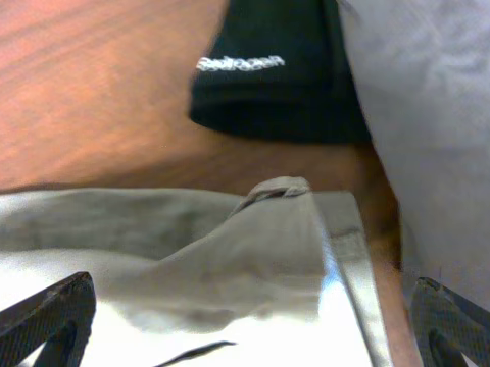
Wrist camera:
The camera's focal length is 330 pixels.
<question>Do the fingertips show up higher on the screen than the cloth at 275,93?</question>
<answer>no</answer>
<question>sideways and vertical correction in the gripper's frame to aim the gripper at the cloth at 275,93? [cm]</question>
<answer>1.2 cm to the right, 3.9 cm up</answer>
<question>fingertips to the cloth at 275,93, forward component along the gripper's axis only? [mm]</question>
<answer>121 mm</answer>
